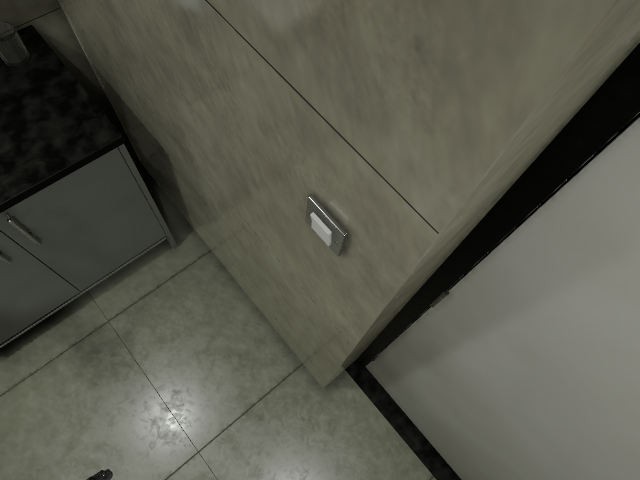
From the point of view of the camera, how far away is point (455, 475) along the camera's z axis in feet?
5.86

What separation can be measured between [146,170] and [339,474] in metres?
1.59

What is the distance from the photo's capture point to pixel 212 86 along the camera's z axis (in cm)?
78.3

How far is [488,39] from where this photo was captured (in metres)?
0.30

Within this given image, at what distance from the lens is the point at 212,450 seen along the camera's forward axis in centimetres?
175.6

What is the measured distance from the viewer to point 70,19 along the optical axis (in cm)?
145.8

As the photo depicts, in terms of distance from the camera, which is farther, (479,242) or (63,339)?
(63,339)

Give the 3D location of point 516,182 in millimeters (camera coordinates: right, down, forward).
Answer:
(262, -77, 619)

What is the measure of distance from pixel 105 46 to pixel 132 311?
1083 millimetres

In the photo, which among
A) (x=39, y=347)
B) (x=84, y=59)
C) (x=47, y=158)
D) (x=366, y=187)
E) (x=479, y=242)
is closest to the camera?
(x=366, y=187)

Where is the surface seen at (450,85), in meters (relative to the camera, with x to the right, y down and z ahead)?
(0.100, -0.118, 0.355)

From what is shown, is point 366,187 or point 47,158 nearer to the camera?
point 366,187

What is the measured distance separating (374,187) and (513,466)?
3.575ft

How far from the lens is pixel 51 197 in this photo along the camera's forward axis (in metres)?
1.33

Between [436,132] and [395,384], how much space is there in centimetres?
146.6

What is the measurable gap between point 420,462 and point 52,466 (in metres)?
1.37

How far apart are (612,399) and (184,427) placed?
150.6 centimetres

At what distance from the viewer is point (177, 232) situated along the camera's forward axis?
210.1 centimetres

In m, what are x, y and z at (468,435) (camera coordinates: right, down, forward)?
(0.450, 0.592, 1.405)

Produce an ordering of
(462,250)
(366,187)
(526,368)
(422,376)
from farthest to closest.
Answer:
1. (422,376)
2. (526,368)
3. (462,250)
4. (366,187)

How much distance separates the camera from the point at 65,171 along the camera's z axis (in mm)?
1233

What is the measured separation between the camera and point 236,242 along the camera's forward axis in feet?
4.83

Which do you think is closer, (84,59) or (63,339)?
(84,59)
